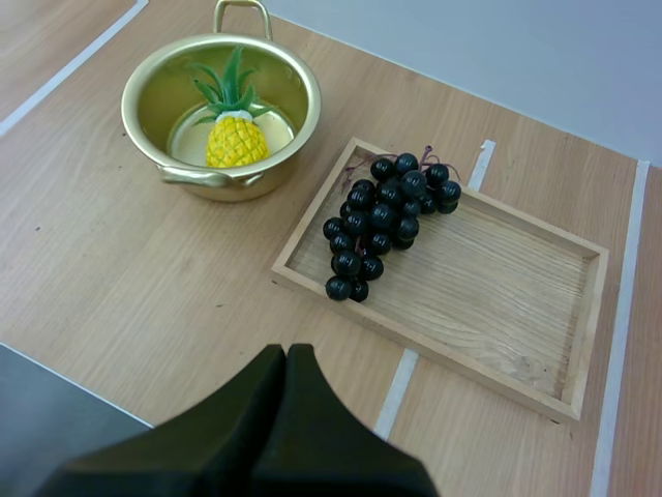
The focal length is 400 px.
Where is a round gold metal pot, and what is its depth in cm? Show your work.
Location: (300, 89)
Edge pixels: (173, 42), (282, 181)
Span in pixels = √((282 − 173)² + (181 − 42)²) = 177 px
Real span ≈ 16.0 cm
Depth = focal length × real span ÷ span in pixels = 400 × 16.0 ÷ 177 = 36.2 cm
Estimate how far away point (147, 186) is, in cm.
38.1
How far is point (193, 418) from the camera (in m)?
0.07
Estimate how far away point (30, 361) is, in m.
0.31
